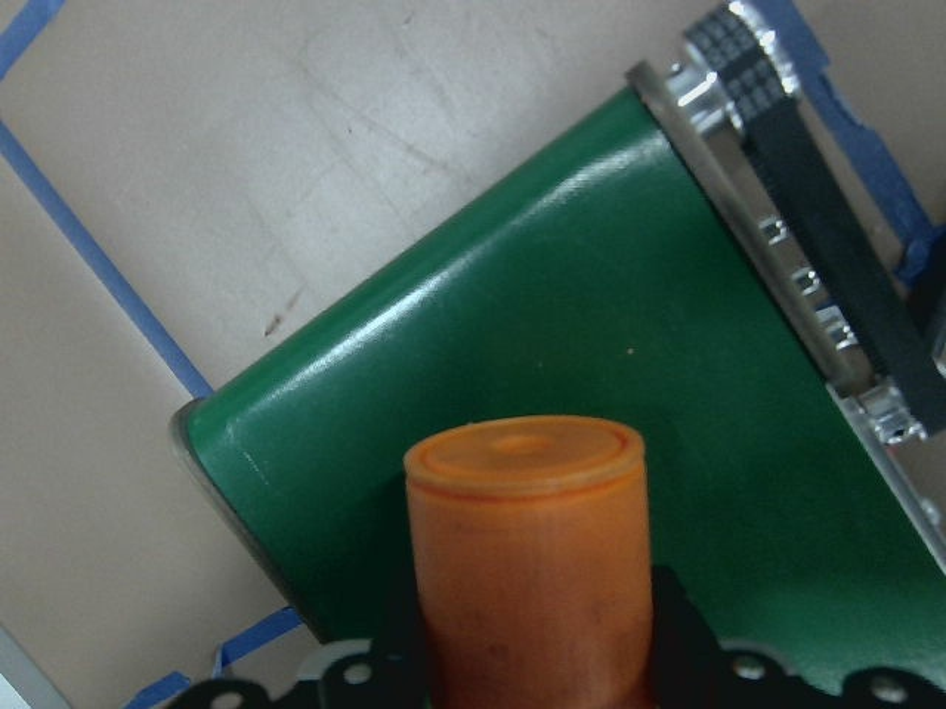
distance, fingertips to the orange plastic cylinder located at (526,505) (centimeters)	4.9
